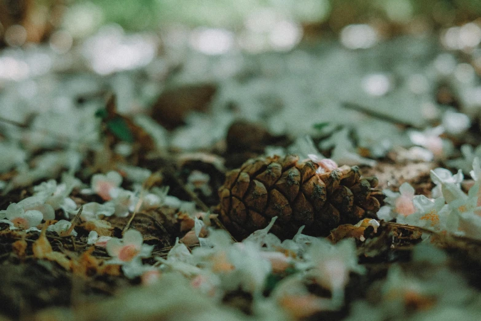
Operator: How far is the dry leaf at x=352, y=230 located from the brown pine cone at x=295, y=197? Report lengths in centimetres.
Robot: about 2.8 cm
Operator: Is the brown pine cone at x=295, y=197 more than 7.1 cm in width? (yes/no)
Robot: no
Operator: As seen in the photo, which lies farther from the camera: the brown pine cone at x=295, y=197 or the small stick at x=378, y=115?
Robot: the small stick
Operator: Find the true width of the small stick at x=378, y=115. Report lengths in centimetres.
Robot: about 0.4 cm
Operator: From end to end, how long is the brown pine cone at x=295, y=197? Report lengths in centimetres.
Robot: about 7.0 cm
